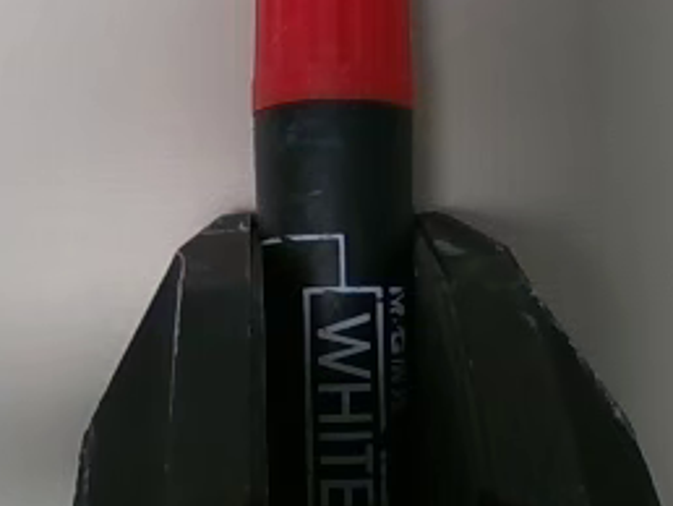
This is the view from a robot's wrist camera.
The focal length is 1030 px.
greater camera distance (pixel (108, 29), pixel (444, 504)):
Pixel (108, 29)
estimated 3D distance, pixel (108, 29) to pixel (473, 489):
68 millimetres
dist pixel (585, 455) to pixel (301, 16):
55 millimetres
estimated depth of pixel (48, 353):
117 millimetres
Distance (pixel (199, 356), pixel (48, 353)):
32 millimetres
camera depth of pixel (199, 356):
92 millimetres
camera-to-pixel (585, 455) distance:
85 millimetres
